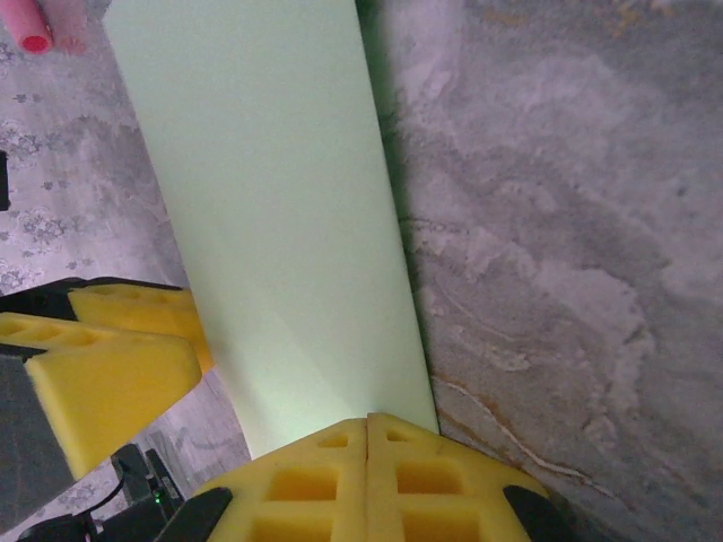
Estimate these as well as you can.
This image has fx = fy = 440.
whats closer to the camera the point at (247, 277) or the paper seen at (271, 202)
The paper seen at (271, 202)
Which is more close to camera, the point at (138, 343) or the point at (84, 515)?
The point at (138, 343)
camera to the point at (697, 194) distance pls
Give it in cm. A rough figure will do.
4 cm
